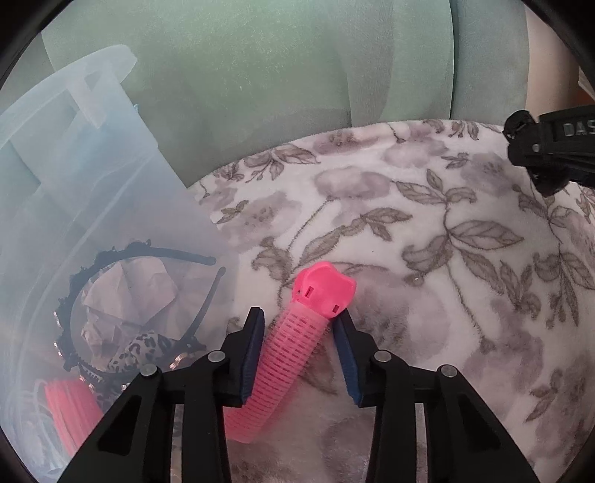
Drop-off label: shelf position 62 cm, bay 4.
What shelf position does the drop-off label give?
62 cm
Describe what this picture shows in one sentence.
A black two-fingered gripper is at a pink mesh tube with a capped end on a floral fabric, next to a translucent plastic container holding small items.
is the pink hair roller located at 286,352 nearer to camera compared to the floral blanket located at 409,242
yes
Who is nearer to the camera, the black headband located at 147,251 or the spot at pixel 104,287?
spot at pixel 104,287
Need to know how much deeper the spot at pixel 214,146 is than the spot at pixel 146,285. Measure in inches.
5.3
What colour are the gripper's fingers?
The gripper's fingers are black.
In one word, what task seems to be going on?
Grasping
